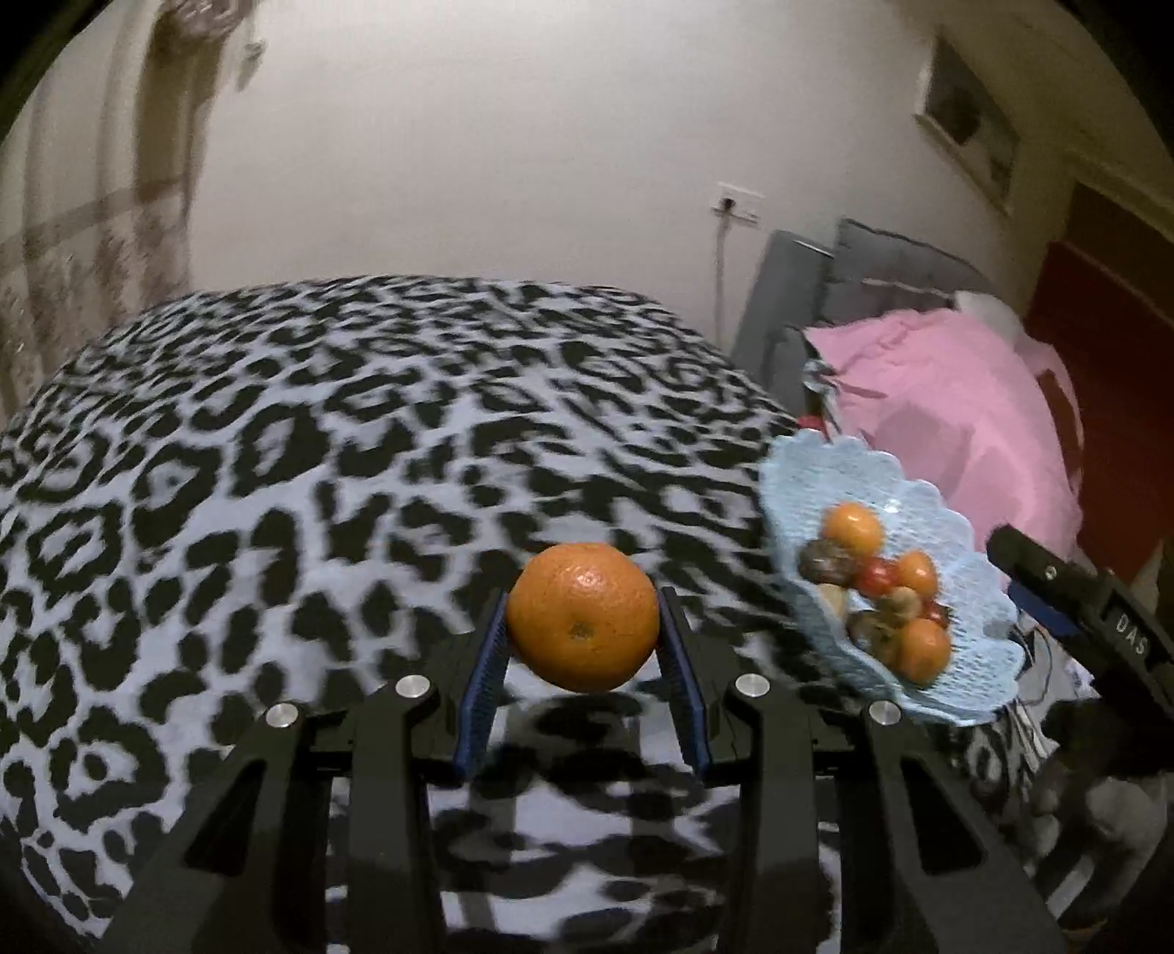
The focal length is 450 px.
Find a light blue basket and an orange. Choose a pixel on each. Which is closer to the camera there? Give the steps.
Light blue basket: at (808, 475), depth ≈ 27.8 cm
Orange: at (580, 607), depth ≈ 10.1 cm
Compare the depths: 10.1 < 27.8
Closer to the camera: orange
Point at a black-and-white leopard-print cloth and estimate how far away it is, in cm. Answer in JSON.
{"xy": [258, 494], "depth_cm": 20.1}
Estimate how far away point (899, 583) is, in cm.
24.1
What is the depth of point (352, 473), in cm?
23.0
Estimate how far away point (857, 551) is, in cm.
24.8
